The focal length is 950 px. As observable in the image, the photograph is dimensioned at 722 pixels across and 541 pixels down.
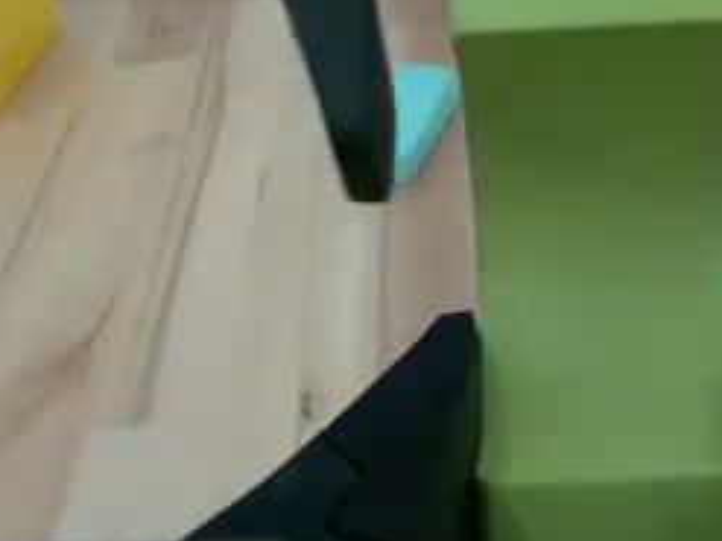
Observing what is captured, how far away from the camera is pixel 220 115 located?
1.452ft

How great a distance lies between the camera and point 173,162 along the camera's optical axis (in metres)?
0.425

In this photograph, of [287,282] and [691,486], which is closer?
[691,486]

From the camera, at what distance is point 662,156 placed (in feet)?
0.317

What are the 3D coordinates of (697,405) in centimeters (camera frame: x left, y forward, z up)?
(-3.3, 8.9, -1.3)

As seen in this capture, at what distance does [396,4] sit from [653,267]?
409 mm

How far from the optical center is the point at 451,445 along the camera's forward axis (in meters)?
0.081

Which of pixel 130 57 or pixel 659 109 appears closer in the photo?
pixel 659 109

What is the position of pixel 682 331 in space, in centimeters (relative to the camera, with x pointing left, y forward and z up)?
(-3.3, 9.4, -0.6)

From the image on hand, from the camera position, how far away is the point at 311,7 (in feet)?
0.337

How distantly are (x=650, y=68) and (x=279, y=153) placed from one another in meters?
0.332

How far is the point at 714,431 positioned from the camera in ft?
0.286

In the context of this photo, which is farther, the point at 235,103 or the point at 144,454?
the point at 235,103

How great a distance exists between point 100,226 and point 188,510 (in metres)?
0.144

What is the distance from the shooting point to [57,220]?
413 millimetres

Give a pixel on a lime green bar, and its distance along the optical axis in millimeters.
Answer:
[618,220], 98 millimeters

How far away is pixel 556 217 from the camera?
0.328 feet

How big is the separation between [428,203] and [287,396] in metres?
0.098
